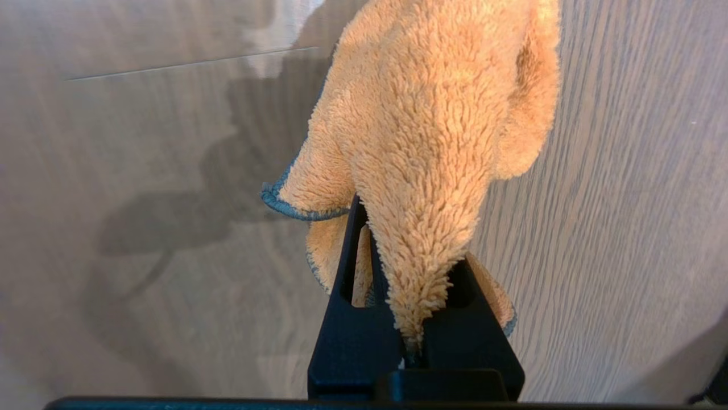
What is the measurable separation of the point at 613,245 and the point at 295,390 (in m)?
0.292

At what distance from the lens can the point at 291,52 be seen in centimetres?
19.7

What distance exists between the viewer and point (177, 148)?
0.686 feet

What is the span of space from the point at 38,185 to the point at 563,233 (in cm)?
33.8

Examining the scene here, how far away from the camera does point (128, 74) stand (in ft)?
0.617

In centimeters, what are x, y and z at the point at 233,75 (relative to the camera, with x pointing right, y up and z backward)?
(-7.1, 7.0, -19.7)

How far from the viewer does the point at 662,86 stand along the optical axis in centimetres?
21.9

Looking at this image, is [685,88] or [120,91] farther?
[685,88]

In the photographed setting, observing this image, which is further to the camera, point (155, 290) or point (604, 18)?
point (155, 290)

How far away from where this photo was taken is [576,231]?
0.872 ft

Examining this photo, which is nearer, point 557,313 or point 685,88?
point 685,88

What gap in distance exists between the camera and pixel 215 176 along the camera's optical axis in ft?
0.723

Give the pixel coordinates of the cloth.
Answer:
(420, 171)

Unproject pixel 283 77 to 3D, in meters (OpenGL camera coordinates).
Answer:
(-0.045, 0.070, -0.202)

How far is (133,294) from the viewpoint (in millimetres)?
249

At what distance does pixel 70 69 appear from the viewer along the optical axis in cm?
18.2

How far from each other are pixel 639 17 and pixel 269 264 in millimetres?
270

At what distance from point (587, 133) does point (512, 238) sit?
8.4cm
